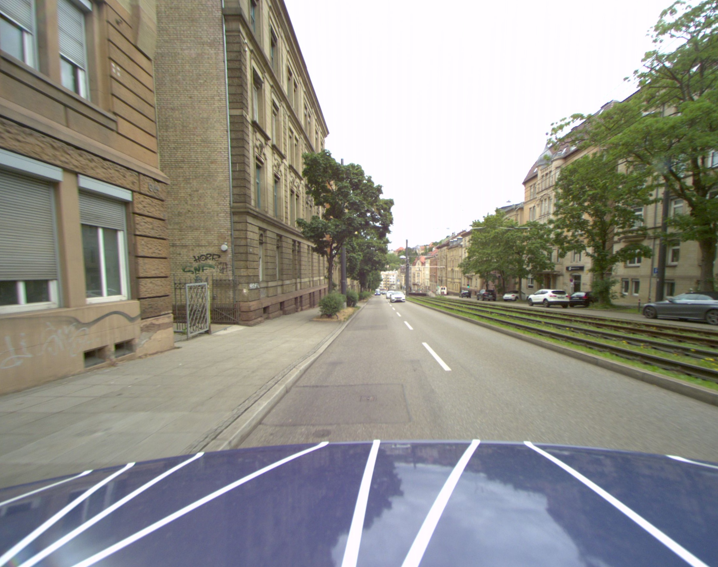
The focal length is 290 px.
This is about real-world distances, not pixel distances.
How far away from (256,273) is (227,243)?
1.69 m

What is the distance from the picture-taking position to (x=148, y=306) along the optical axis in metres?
6.84

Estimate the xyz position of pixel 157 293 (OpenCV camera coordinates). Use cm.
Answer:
(-461, 25, 711)

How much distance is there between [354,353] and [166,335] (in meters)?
4.57

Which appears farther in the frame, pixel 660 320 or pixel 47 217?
pixel 660 320

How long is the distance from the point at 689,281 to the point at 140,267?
106 ft

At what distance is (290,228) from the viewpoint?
18.0 metres

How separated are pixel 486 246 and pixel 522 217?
1326 centimetres

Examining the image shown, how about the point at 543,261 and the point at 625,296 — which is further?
the point at 543,261

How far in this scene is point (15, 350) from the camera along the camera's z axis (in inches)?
175

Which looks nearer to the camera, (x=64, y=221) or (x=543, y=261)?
(x=64, y=221)

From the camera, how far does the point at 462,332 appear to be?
1075cm

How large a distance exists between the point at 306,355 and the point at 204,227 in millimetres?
7751

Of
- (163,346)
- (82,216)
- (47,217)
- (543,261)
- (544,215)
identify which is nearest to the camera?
(47,217)

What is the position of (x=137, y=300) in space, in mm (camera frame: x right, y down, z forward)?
(-4666, 367, 6572)

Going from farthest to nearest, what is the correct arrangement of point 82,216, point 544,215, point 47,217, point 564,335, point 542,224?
1. point 544,215
2. point 542,224
3. point 564,335
4. point 82,216
5. point 47,217

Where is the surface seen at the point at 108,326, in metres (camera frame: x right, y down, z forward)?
(-4.68, 0.82, 5.85)

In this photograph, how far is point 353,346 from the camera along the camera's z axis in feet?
29.4

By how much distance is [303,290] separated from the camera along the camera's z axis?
20804 millimetres

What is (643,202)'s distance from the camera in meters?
20.1

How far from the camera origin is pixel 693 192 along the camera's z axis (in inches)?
566

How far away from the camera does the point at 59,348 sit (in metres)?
4.98

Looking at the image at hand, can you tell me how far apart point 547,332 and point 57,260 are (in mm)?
12955
